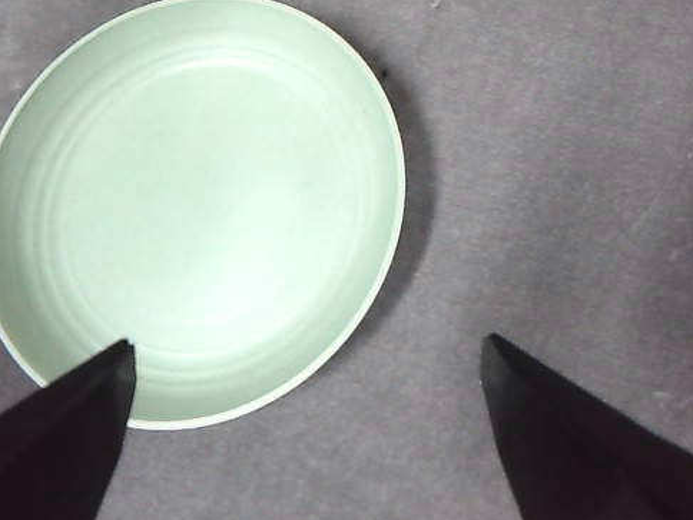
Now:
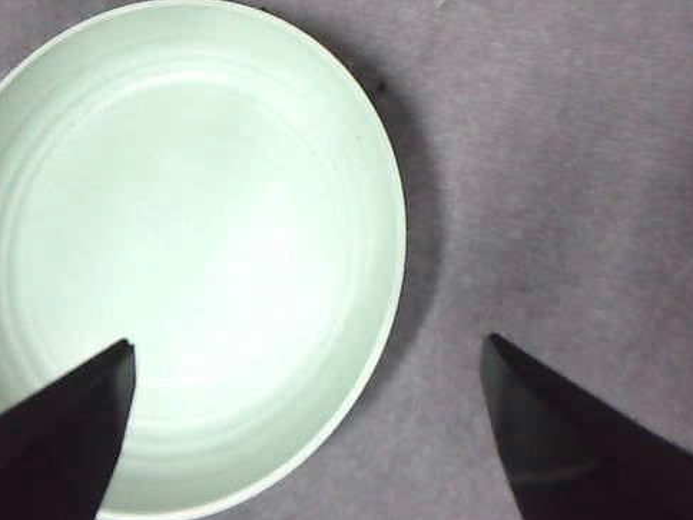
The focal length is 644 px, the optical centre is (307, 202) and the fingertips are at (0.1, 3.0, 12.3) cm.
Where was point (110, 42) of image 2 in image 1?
[149, 31]
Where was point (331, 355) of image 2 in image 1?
[338, 293]
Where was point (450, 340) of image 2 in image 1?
[441, 281]
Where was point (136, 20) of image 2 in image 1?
[172, 12]
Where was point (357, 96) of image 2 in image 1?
[365, 75]
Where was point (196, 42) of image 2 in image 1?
[225, 31]
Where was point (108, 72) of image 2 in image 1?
[145, 58]
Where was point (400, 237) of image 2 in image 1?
[400, 193]
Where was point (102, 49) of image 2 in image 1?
[141, 37]
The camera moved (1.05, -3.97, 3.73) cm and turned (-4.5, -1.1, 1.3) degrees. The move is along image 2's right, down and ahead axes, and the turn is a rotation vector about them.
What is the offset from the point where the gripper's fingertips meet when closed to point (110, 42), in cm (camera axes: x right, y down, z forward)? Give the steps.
Match in image 1: (149, 31)
Lens distortion: small
Corrected for the turn = (149, 31) rotated by (4.5, 1.1, -1.3) degrees = (154, -20)
Shift in y = -20 − 42 = -62 px
Pixels from centre = -20 − 202 = -222 px
Depth = (focal length × move down − pixels from centre × move ahead) / shift = (644 × (-3.97) − (-222) × 3.73) / (-62) = (-2556.68 − (-828.06)) / (-62) = -1728.62 / (-62) = 27.9 cm
Right of the camera = (x − centre x) × depth / focal length = (110 − 307) × 27.9 / 644 = -8.5 cm
Down from the camera = (y − centre y) × depth / focal length = (42 − 202) × 27.9 / 644 = -6.9 cm
Offset = (right, down, depth) − fingertips = (-8.5, -6.9, 27.9) − (0.1, 3.0, 12.3) = (-8.6, -9.9, 15.6) cm
Between the fingers? no
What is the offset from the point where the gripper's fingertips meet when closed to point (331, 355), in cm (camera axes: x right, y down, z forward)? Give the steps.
Match in image 1: (338, 293)
Lens distortion: small
Corrected for the turn = (338, 293) rotated by (4.5, 1.1, -1.3) degrees = (352, 241)
Shift in y = 241 − 355 = -114 px
Pixels from centre = 241 − 202 = 39 px
Depth = (focal length × move down − pixels from centre × move ahead) / shift = (644 × (-3.97) − 39 × 3.73) / (-114) = (-2556.68 − 145.47) / (-114) = -2702.15 / (-114) = 23.7 cm
Right of the camera = (x − centre x) × depth / focal length = (331 − 307) × 23.7 / 644 = 0.9 cm
Down from the camera = (y − centre y) × depth / focal length = (355 − 202) × 23.7 / 644 = 5.6 cm
Offset = (right, down, depth) − fingertips = (0.9, 5.6, 23.7) − (0.1, 3.0, 12.3) = (0.8, 2.6, 11.4) cm
Between the fingers? no
